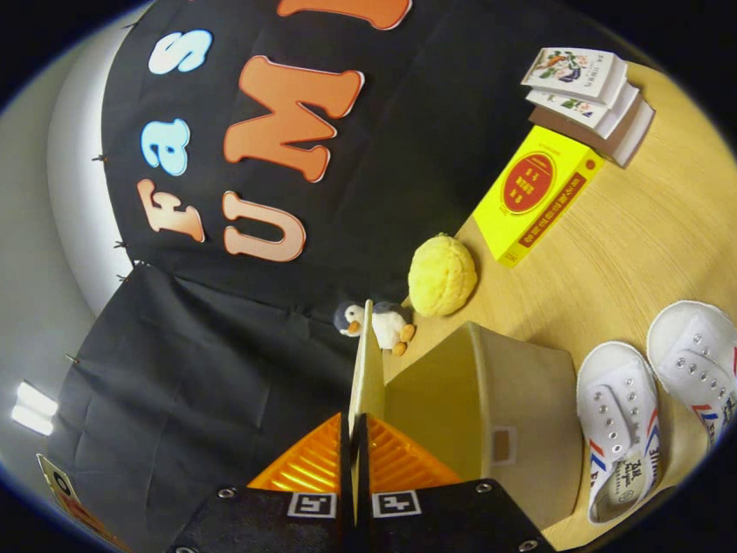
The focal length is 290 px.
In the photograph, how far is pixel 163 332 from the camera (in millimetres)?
941

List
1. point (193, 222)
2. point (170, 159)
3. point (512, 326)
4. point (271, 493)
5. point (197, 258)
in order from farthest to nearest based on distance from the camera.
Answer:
1. point (197, 258)
2. point (193, 222)
3. point (170, 159)
4. point (512, 326)
5. point (271, 493)

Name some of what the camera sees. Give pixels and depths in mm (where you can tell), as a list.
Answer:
- wooden table [638,243]
- beige storage box [516,408]: 177 mm

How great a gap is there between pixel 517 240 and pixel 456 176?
0.342m

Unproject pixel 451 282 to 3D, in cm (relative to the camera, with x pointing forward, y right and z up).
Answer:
(50.2, 15.0, -1.1)

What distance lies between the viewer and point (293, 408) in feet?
3.099

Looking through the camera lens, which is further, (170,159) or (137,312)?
(137,312)

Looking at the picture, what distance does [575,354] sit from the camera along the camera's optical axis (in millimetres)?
257

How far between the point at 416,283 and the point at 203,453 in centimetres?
95.9

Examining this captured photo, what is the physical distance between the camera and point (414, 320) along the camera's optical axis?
29.80 inches

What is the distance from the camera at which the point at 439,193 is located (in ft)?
2.334

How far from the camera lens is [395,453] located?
0.093 metres

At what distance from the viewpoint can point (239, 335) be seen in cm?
107.3

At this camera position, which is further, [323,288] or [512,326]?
[323,288]

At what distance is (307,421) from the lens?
0.925 meters

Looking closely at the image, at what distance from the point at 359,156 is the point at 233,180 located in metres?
0.386

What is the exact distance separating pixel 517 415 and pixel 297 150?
756mm

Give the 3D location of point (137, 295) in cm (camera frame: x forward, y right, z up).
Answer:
(98.8, -104.1, -7.5)
